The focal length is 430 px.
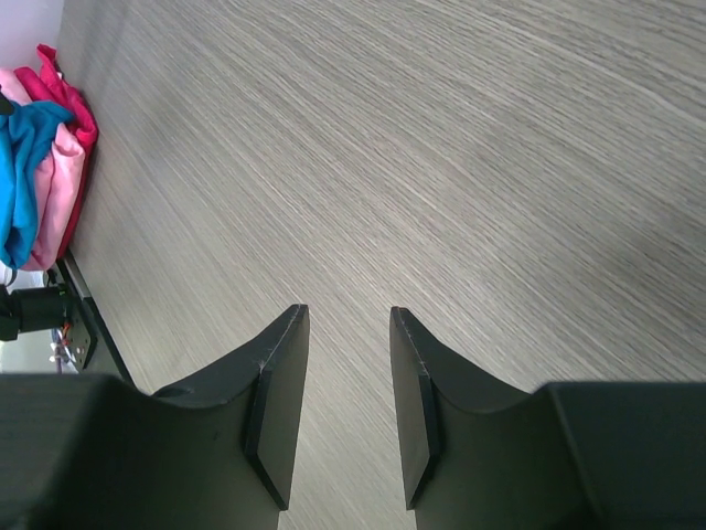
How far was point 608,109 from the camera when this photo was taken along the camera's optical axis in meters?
0.192

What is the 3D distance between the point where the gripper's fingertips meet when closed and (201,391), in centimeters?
7.9

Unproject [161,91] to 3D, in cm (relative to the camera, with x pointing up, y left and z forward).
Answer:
(17.9, 19.9, 44.2)

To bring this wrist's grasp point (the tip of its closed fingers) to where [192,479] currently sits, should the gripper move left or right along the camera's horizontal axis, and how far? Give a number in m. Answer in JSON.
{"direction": "left", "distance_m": 0.018}

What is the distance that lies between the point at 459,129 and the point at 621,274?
0.361 ft

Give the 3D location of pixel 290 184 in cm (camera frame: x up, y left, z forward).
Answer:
(6.0, 4.8, 32.6)

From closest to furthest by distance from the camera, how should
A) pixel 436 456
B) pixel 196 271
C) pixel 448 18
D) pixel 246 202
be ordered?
pixel 436 456
pixel 448 18
pixel 246 202
pixel 196 271

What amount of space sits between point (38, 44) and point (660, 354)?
2.777 feet

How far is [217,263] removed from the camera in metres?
0.393

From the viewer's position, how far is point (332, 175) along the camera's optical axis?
29.9cm

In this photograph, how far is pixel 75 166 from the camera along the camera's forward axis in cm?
53.3

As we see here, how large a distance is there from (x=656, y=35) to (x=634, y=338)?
0.424 feet

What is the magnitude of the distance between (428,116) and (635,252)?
130 millimetres

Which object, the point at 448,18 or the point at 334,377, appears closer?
the point at 448,18

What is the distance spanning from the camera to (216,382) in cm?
8.0

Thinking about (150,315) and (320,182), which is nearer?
(320,182)

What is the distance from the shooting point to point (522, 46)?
0.214 meters

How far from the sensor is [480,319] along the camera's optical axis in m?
0.236

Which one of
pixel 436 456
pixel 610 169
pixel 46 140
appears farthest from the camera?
pixel 46 140

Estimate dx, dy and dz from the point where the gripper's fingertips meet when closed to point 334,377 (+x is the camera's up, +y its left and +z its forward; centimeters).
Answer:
(-6.2, 1.1, 15.9)

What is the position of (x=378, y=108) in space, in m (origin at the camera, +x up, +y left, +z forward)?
(0.098, -0.015, 0.272)

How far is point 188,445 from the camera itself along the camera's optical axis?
51mm

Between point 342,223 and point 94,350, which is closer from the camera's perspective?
point 342,223

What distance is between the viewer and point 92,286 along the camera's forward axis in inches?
23.12

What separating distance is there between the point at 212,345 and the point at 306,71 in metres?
0.255

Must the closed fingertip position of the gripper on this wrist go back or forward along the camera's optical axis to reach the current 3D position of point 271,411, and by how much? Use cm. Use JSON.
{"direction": "back", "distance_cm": 6.4}

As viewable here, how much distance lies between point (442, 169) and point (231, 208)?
204 mm
